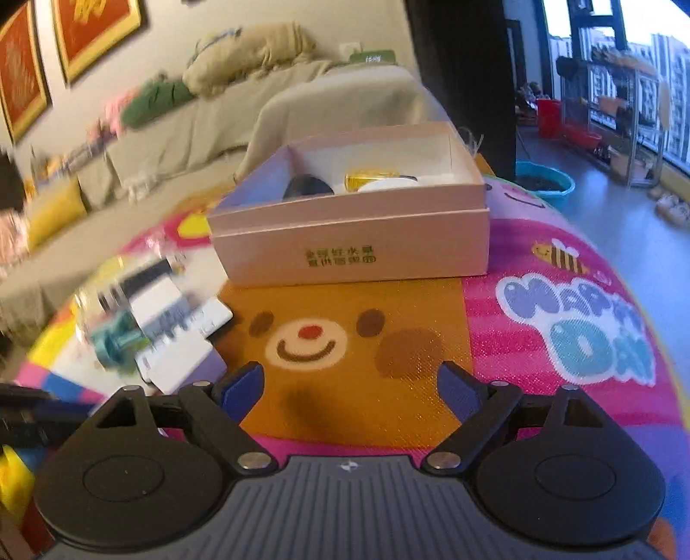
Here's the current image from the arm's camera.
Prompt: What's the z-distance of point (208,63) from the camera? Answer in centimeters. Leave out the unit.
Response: 86.4

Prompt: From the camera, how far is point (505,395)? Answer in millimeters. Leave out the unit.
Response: 83

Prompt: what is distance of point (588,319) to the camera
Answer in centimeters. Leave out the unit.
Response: 16.9

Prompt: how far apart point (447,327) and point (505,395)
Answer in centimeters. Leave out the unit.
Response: 10.6

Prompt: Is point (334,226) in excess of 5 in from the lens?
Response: yes

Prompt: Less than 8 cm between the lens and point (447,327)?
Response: no

